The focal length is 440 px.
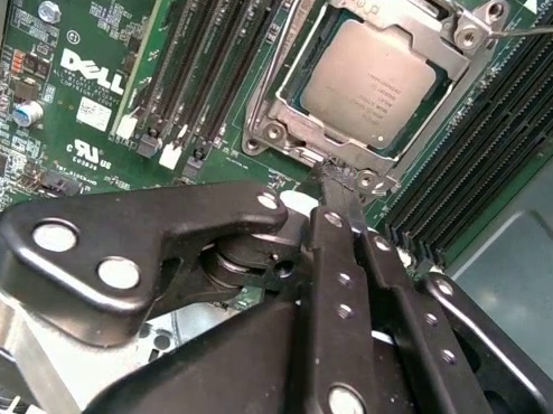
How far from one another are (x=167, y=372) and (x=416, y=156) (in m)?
0.159

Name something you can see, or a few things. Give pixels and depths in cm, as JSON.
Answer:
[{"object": "cpu", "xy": [368, 92], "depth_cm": 17.3}, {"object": "cover", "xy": [277, 92], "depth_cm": 17.9}]

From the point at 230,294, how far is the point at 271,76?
0.101m

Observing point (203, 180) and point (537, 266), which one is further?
point (203, 180)

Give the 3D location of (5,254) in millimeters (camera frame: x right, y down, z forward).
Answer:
(-40, 7, 66)

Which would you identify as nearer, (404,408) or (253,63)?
(404,408)

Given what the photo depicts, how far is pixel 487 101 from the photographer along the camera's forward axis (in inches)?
7.05

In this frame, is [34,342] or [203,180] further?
[203,180]

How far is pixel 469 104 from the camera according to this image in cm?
18.1

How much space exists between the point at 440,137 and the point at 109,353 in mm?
163

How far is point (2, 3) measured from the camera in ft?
0.554

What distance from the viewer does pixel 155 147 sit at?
0.183 m

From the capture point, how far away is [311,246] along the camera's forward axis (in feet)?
0.339

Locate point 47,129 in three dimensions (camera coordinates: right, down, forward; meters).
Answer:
(-0.101, -0.034, 0.199)

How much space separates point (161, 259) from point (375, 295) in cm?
5.3

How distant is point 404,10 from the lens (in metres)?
0.158

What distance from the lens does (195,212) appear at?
9.6 cm

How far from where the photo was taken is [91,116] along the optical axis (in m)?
0.195
